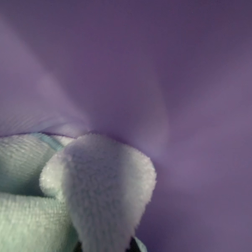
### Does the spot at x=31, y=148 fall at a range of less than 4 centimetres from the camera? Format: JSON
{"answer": false}

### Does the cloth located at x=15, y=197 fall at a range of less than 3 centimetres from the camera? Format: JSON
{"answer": false}

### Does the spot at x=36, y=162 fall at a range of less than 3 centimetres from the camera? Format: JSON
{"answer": false}

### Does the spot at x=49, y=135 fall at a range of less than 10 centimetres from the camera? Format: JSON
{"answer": true}

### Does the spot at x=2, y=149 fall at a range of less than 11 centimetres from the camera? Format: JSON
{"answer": true}

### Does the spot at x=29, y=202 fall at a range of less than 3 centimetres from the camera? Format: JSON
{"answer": false}

